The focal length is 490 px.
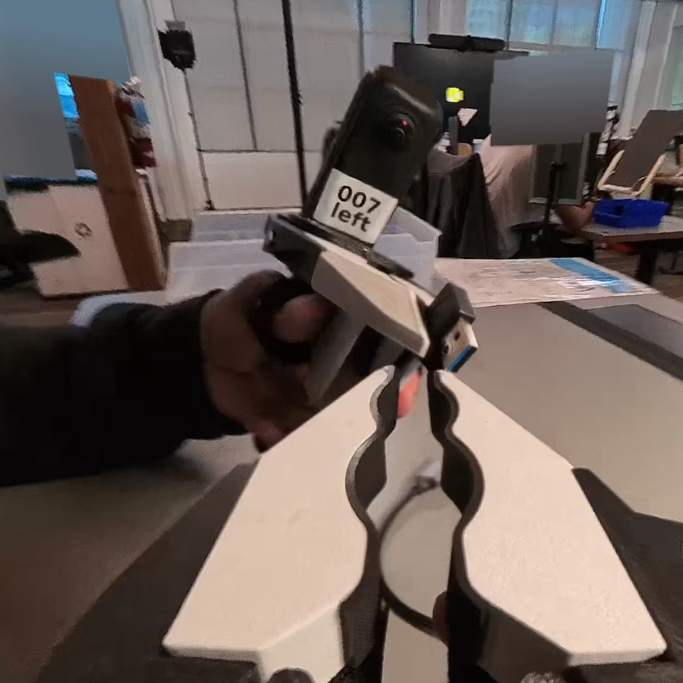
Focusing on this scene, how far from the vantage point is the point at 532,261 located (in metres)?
0.841

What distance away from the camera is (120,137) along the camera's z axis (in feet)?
9.227

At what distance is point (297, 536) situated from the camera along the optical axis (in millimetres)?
79

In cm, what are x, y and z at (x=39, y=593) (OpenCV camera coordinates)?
(-14.8, 12.9, 25.8)

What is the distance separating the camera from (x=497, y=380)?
17.54 inches

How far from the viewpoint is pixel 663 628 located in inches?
2.21

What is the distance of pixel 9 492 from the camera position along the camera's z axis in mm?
342

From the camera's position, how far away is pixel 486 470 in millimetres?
90

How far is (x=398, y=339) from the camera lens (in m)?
0.159

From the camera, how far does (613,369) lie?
1.480 ft

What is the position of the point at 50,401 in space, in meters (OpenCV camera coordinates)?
(-0.171, 0.042, 0.331)

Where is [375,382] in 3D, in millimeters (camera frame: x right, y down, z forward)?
(10, 11, 123)
